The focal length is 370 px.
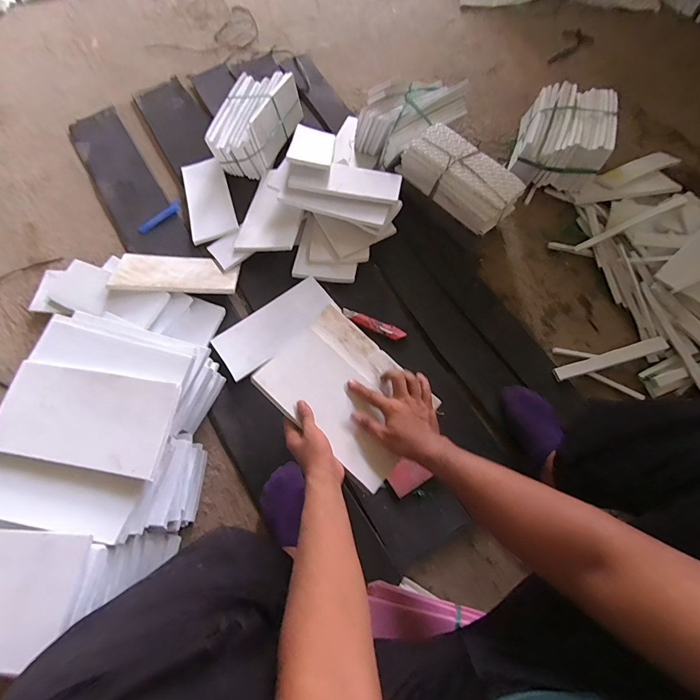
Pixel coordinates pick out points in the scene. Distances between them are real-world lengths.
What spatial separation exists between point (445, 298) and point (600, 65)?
1.037 metres

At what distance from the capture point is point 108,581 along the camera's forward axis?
50.8 centimetres

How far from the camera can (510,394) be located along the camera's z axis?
78.0 cm

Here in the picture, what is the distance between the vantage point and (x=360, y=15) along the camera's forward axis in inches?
51.83

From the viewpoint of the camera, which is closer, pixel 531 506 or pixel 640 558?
pixel 640 558

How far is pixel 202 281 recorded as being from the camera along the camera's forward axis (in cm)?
87.1

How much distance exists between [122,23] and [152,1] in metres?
0.151

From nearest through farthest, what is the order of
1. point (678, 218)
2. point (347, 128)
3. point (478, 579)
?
1. point (478, 579)
2. point (678, 218)
3. point (347, 128)

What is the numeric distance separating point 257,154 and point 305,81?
0.400 metres

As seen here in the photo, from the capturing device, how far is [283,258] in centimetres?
90.9

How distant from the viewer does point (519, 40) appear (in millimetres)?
1214

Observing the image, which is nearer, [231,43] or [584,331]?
[584,331]

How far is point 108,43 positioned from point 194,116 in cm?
49.4

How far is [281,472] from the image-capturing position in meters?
0.727

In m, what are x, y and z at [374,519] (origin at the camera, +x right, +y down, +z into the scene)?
(0.048, 0.327, 0.717)

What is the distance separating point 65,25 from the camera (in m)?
1.292

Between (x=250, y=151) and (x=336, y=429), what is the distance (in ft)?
2.572

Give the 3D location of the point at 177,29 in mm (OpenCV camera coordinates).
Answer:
(-614, -1141, 1320)

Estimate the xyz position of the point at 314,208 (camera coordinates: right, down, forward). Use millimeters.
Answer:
(-85, -338, 883)

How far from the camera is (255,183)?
42.30 inches

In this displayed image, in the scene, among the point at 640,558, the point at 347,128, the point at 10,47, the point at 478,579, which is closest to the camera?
the point at 640,558

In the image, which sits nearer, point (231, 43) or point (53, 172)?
point (53, 172)

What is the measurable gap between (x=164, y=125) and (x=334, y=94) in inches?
21.06
